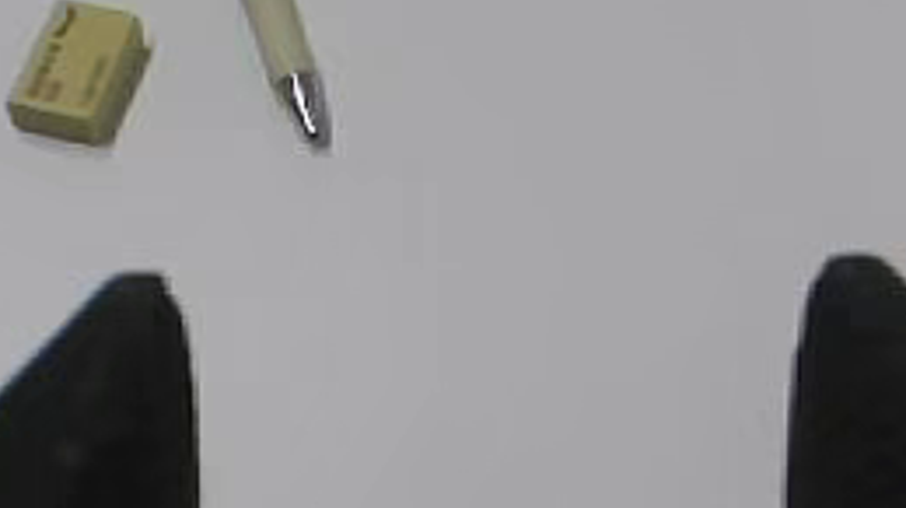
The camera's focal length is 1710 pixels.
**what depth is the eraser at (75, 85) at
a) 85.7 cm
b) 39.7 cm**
b

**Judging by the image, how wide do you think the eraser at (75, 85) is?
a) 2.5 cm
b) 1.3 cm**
a

